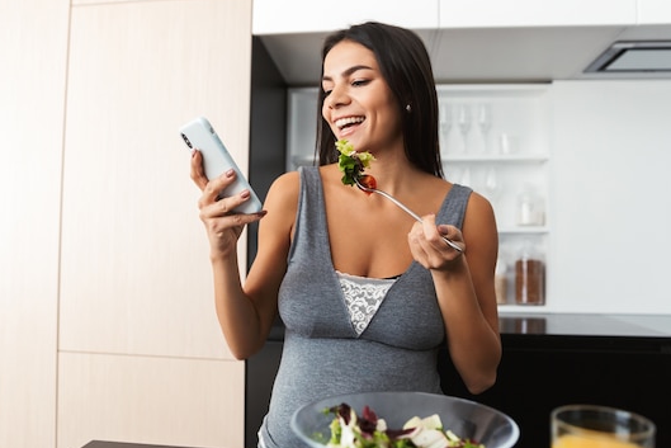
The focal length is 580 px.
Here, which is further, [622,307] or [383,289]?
[622,307]

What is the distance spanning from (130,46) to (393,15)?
2.94 ft

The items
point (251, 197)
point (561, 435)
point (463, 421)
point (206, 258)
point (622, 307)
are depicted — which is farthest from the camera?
point (622, 307)

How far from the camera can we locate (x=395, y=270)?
3.69 ft

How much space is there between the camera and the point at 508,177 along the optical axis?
237cm

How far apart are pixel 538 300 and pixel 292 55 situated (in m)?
1.32

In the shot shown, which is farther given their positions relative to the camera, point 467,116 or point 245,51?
point 467,116

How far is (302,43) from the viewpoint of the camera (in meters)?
2.03

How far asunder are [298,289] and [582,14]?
1.39 meters

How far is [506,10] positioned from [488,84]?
1.69 ft

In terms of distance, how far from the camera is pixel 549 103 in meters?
2.33

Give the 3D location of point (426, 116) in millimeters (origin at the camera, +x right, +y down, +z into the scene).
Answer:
(188, -222, 1202)

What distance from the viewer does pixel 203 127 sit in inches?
35.0

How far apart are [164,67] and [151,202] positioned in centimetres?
46

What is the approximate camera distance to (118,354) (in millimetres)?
1923

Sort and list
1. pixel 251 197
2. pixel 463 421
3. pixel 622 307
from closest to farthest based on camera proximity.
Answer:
pixel 463 421 < pixel 251 197 < pixel 622 307

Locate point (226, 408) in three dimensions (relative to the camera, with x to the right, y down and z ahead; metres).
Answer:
(-0.36, 0.60, 1.87)

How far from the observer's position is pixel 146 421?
6.23 feet

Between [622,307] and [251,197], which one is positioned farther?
[622,307]

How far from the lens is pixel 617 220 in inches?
89.3

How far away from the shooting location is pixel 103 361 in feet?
6.32

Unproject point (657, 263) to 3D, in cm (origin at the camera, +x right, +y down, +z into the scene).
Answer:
(124, 15, 225)

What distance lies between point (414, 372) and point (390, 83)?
0.55 meters
